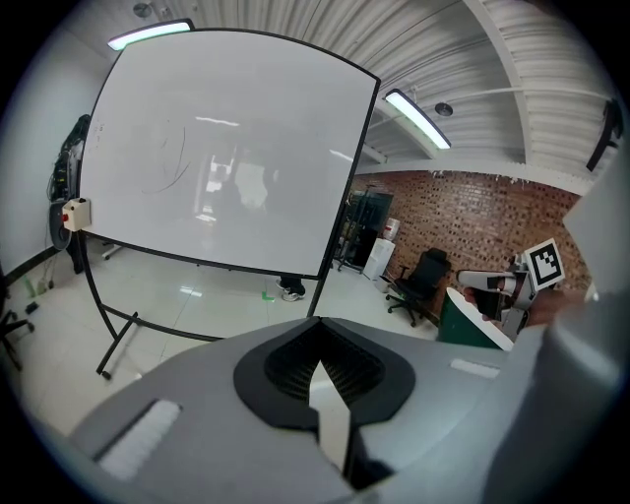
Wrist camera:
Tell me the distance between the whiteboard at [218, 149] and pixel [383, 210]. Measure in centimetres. 252.8 centimetres
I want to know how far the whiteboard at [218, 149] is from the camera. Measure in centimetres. 35.3 centimetres
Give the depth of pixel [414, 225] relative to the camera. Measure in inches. 95.5 inches
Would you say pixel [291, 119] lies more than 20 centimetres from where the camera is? Yep
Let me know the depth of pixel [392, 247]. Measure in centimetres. 267.1 centimetres
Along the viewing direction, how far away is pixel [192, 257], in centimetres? 43.4 centimetres
